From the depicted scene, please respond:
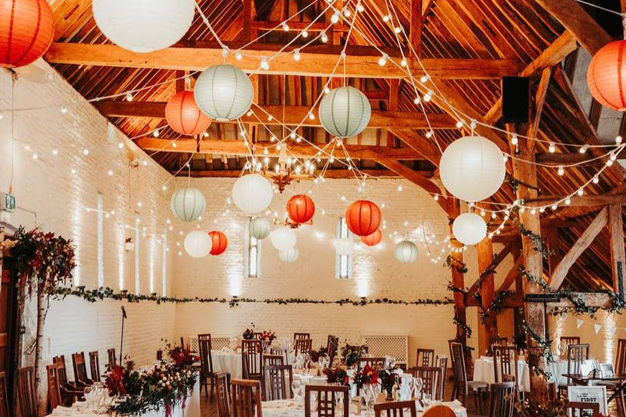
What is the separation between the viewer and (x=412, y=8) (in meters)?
8.10

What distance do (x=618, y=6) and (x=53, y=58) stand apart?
22.6ft

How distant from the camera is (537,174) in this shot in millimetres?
10430

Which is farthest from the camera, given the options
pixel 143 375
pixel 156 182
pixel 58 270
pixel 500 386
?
pixel 156 182

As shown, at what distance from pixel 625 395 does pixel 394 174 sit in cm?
698

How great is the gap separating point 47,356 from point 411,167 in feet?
30.8

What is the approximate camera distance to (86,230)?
951 cm

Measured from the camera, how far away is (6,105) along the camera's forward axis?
7.06 metres

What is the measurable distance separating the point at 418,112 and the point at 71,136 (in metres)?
5.47

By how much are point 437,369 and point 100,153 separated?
6.33 meters

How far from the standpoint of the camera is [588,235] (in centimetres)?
912

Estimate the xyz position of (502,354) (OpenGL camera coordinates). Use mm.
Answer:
(2772, -2146, -9440)

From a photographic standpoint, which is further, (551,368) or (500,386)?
(551,368)

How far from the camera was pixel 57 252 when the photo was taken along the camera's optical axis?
23.2 ft

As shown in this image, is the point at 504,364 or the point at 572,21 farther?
the point at 504,364

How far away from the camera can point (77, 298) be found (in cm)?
888

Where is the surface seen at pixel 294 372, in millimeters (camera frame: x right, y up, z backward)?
(-235, -2109, -8254)

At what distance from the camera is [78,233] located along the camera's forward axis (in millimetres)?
9192

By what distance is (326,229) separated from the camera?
14.9m

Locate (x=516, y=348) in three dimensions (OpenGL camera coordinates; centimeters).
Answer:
(284, -195, -898)

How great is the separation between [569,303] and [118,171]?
24.4 ft

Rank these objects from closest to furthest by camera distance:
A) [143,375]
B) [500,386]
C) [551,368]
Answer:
[500,386], [143,375], [551,368]

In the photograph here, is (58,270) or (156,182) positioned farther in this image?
(156,182)
